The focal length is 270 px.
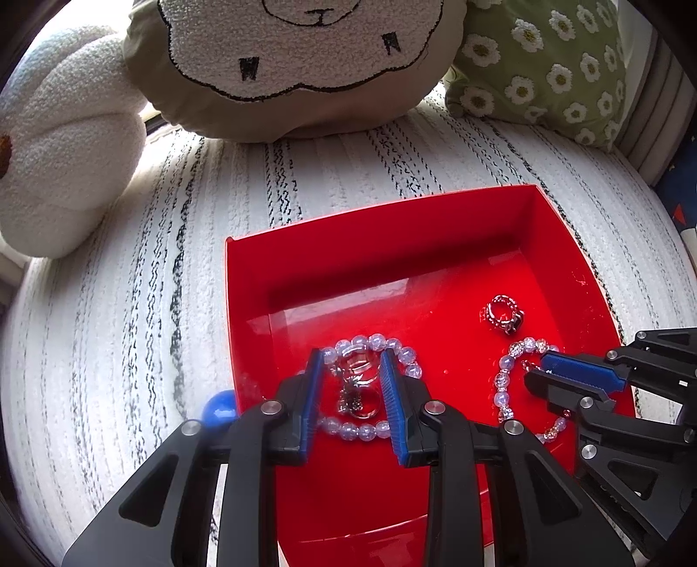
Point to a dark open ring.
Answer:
(503, 312)

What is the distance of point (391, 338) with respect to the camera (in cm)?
14.8

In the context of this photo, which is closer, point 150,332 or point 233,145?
point 150,332

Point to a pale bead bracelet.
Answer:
(375,341)

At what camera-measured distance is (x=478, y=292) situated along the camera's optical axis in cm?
16.5

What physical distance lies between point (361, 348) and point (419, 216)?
0.265 feet

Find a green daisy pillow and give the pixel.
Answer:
(544, 61)

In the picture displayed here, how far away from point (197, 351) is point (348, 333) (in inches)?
4.07

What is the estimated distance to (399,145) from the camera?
23.5cm

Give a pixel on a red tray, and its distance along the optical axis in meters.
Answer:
(379, 244), 0.156 meters

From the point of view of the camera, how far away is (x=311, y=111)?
20.3 cm

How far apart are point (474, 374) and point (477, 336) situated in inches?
0.98

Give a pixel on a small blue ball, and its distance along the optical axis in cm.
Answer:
(218, 408), 10.0 cm

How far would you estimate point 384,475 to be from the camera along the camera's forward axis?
0.401 feet

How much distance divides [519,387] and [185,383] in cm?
21.9

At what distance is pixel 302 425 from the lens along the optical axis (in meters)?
0.074

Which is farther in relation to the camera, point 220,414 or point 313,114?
point 313,114

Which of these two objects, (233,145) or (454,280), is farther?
(233,145)

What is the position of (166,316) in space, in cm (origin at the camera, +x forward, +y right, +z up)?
(17.0, -13.8, -2.1)

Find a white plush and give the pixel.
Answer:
(57,166)

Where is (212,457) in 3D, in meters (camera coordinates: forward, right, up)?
(0.062, -0.041, -0.051)

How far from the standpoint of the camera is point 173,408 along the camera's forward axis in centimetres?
14.2

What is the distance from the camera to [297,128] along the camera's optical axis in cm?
22.6
